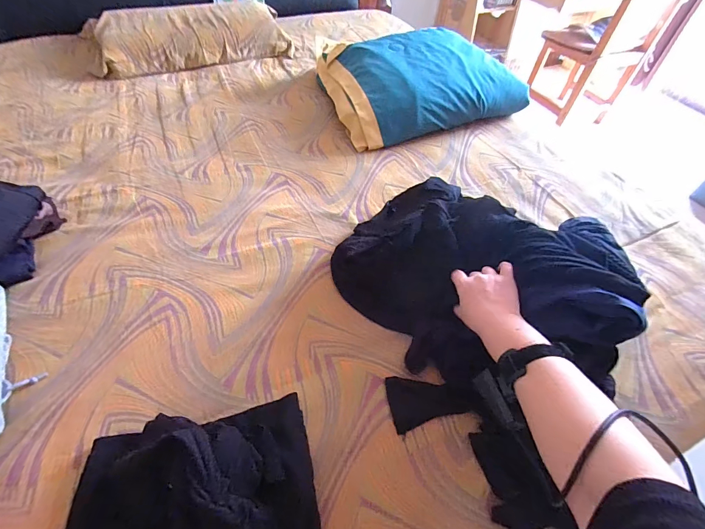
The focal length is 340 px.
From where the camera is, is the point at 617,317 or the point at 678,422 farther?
the point at 678,422

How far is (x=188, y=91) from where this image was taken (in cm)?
114.4

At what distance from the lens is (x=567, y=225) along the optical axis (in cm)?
66.8

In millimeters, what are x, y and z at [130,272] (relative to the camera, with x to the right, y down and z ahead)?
(-432, 15, 664)

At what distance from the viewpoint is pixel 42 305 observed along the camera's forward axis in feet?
2.013

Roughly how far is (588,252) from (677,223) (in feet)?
1.555

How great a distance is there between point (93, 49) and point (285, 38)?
70.8 cm

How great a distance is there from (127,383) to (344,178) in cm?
63.4

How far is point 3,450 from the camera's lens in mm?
469

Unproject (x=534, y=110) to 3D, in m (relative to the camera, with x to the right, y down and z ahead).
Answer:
(1.088, -0.917, 2.042)

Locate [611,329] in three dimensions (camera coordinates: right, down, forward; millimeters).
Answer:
(328, 82, 434)

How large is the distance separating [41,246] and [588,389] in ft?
3.065

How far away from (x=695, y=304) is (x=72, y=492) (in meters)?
1.085

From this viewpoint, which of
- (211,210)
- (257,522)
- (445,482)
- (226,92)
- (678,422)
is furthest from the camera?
(226,92)

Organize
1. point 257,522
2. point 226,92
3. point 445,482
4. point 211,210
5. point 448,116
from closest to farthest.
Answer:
point 257,522 < point 445,482 < point 211,210 < point 448,116 < point 226,92

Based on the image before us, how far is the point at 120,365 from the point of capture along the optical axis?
549 mm

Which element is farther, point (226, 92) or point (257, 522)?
point (226, 92)

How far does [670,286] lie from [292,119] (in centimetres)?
103.9

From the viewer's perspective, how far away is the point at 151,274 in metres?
0.667

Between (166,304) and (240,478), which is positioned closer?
(240,478)

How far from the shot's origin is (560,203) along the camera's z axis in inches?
33.40

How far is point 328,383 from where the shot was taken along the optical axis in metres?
0.546

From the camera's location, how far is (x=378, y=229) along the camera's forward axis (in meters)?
0.713
